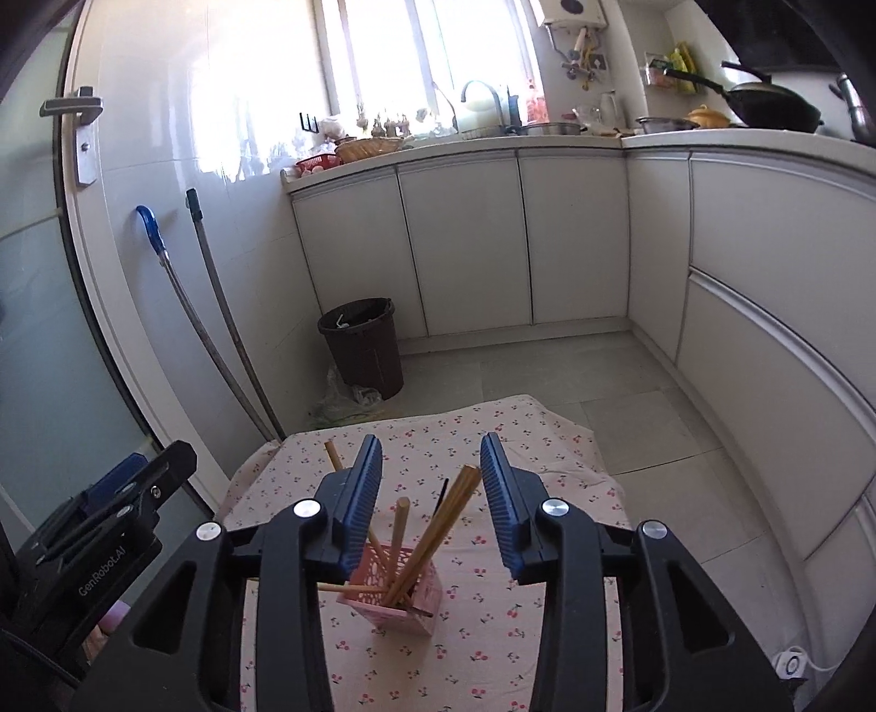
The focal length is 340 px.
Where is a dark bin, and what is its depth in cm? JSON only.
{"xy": [363, 344], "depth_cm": 100.6}
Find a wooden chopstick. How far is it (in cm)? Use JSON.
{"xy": [403, 505], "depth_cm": 19.0}
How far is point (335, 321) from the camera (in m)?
1.123
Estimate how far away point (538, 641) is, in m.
0.247
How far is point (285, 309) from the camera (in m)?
1.009
